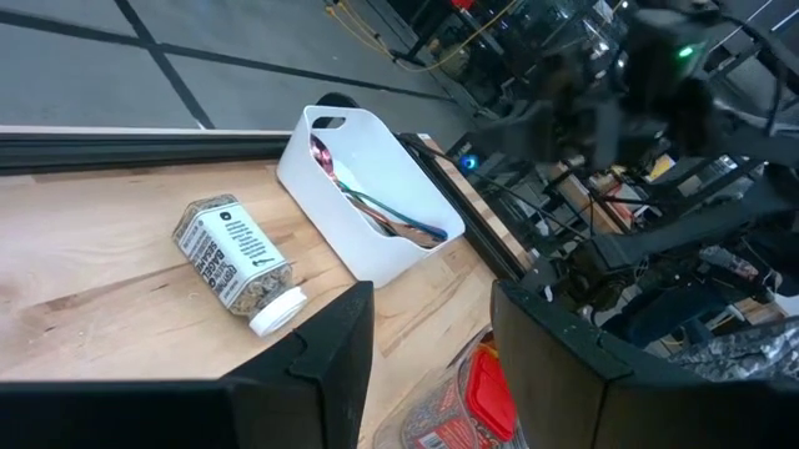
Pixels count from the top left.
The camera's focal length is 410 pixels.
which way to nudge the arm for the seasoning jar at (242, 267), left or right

left

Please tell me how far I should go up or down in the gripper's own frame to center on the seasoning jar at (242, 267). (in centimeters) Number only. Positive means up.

-6.8

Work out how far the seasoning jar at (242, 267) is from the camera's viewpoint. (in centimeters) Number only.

28.5

